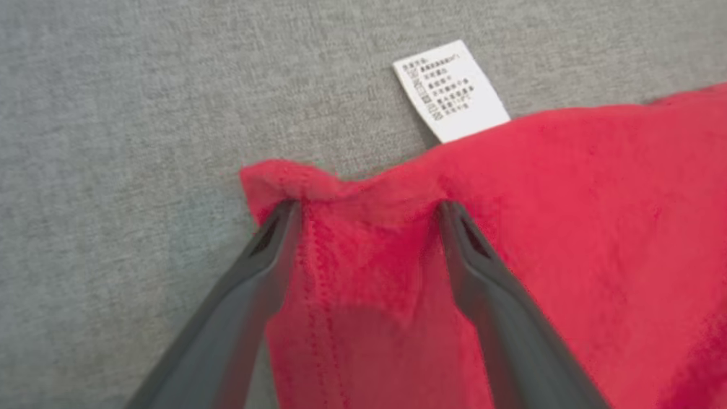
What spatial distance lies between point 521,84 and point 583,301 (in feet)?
0.233

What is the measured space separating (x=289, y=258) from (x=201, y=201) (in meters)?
0.028

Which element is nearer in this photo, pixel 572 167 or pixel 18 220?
pixel 18 220

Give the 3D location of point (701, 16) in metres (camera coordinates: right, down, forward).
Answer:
(0.132, -0.073, 0.129)

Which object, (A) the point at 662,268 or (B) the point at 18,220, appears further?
(A) the point at 662,268

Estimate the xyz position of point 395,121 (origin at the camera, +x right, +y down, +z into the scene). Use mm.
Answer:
(10, -24, 103)

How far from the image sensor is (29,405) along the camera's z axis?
0.082 m

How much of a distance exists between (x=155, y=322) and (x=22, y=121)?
61 mm

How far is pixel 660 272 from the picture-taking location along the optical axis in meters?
0.117

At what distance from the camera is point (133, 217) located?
0.088 m

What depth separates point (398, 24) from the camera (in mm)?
104

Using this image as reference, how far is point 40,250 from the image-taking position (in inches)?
3.30

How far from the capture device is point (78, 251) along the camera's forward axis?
0.281 ft

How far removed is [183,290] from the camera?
0.295 feet

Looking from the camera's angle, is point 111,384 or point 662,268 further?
point 662,268

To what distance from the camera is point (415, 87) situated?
104mm

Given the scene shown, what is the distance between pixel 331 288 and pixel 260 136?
4.6 cm

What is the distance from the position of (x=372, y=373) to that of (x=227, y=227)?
57 millimetres

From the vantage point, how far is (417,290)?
103 millimetres

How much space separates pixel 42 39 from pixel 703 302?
21.9 centimetres

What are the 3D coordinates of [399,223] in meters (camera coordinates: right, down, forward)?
(0.011, 0.005, 0.102)
